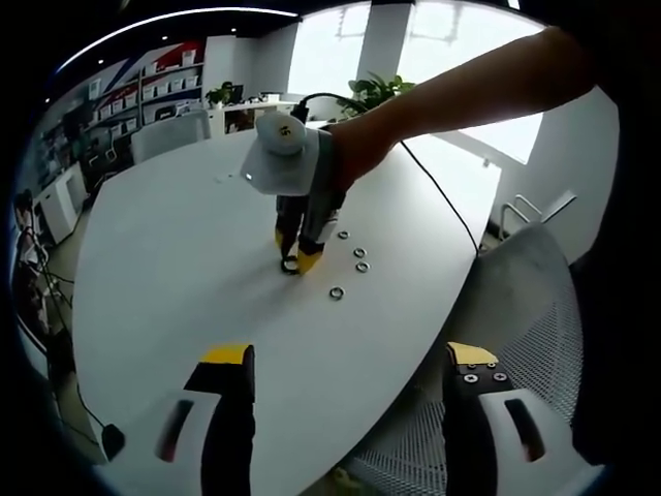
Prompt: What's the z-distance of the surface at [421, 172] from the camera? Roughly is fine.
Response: 0.74 meters.

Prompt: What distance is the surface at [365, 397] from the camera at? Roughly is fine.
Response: 0.19 meters.

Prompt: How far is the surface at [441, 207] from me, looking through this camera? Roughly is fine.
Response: 0.53 meters.

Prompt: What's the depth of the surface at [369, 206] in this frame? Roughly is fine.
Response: 0.47 meters.

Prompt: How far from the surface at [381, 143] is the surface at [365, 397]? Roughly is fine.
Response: 0.26 meters.

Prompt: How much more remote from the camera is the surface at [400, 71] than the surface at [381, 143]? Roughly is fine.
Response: 1.87 meters.

